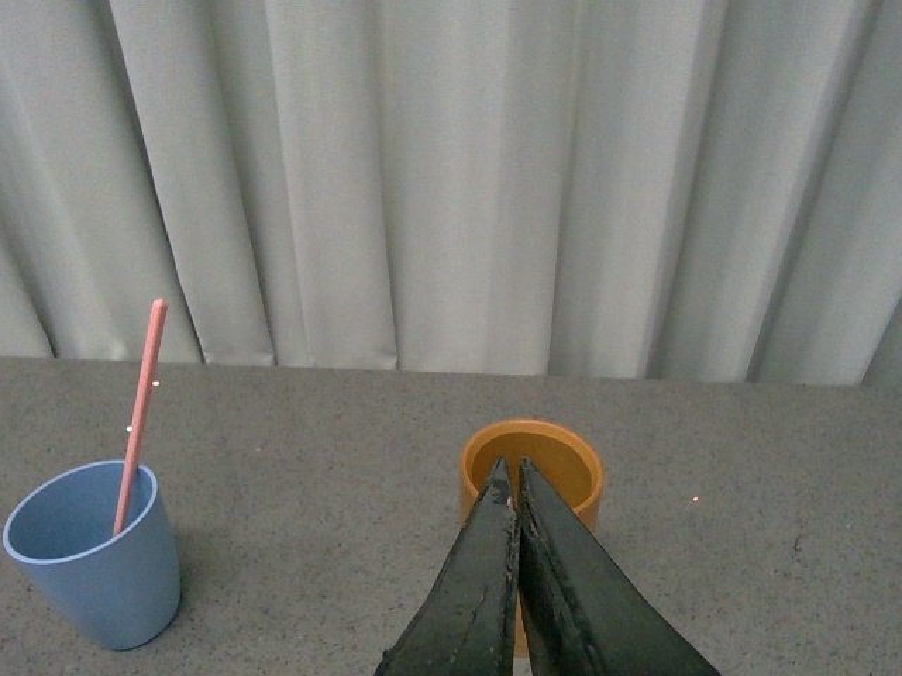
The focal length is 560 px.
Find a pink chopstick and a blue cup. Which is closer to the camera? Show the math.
Pink chopstick: at (158, 313), depth ≈ 25.2 cm
Blue cup: at (110, 585), depth ≈ 31.5 cm
Compare the depths: 25.2 < 31.5
Closer to the camera: pink chopstick
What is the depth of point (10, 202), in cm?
58.8
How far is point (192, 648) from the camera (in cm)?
35.8
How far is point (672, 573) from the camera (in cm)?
40.6
